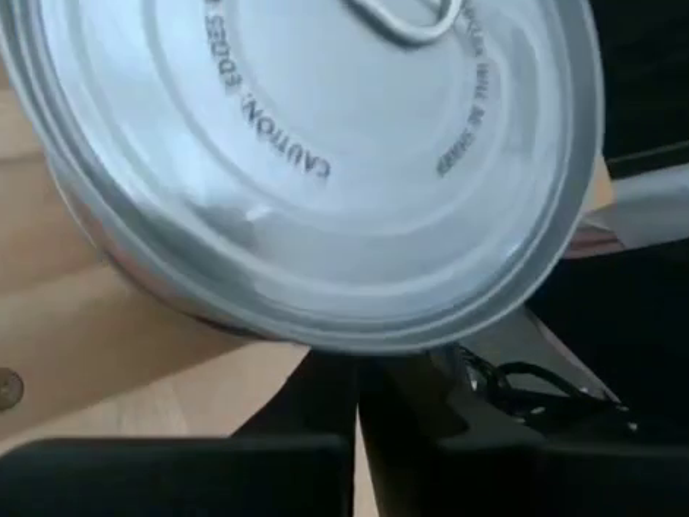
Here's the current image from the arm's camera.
- Estimate the extra distance from the camera to the surface at (615,153) compared with the surface at (9,261).
[1] 0.999 m [2] 0.530 m [3] 1.881 m
- [1] 0.999 m
- depth of the surface at (612,172)
[1] 1.096 m [2] 0.598 m [3] 0.326 m [4] 2.011 m
- [1] 1.096 m
- From this vantage point, how far off is the surface at (103,413)?
[1] 0.153 m [2] 0.243 m
- [2] 0.243 m
- What is the depth value of the surface at (600,296)?
[1] 1.121 m [2] 1.622 m [3] 0.536 m [4] 0.775 m
- [1] 1.121 m
- So how far away from us is the surface at (47,242) in this picture?
[1] 0.096 m [2] 0.162 m [3] 0.271 m
- [1] 0.096 m
- Depth of the surface at (644,257) from the viewer?
[1] 0.204 m [2] 0.992 m [3] 0.586 m [4] 0.346 m
- [2] 0.992 m
